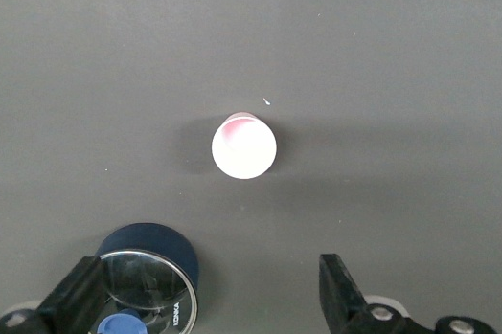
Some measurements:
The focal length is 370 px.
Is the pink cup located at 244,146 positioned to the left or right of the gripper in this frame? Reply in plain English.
Relative to my fingers, the pink cup located at 244,146 is on my right.
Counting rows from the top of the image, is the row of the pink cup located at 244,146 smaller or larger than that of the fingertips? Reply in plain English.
The row number is smaller for the pink cup located at 244,146.
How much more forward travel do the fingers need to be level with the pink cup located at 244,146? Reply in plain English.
Ignoring sideways offset, the pink cup located at 244,146 is ahead of the fingertips along the gripper's pointing direction by 31.7 cm.
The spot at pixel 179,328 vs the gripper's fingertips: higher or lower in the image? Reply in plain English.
The spot at pixel 179,328 is lower in the image.
